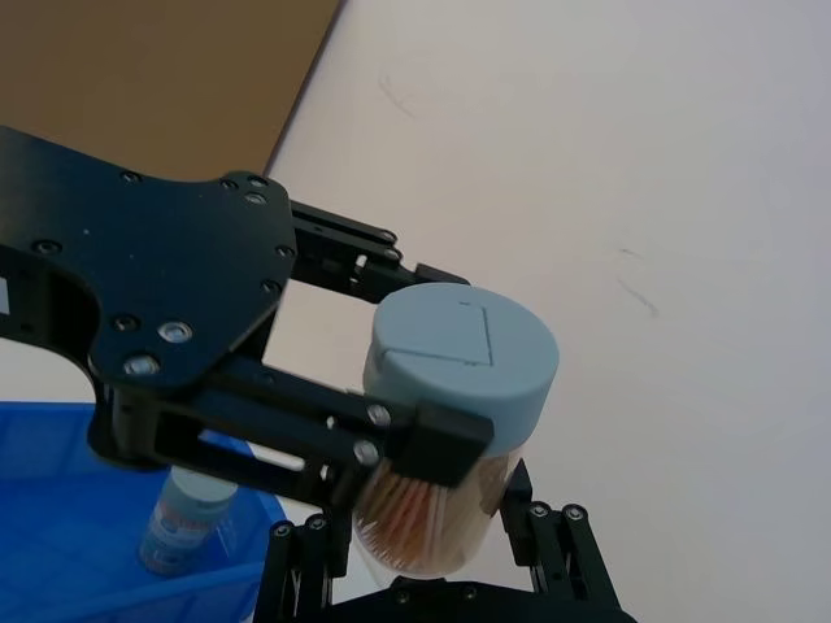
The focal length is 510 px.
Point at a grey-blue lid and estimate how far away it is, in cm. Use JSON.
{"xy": [455, 344], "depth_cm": 13.0}
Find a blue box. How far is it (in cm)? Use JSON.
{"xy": [73, 512], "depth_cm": 39.2}
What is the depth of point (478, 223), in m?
0.48
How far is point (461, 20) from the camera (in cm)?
53.9
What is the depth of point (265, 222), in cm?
15.0
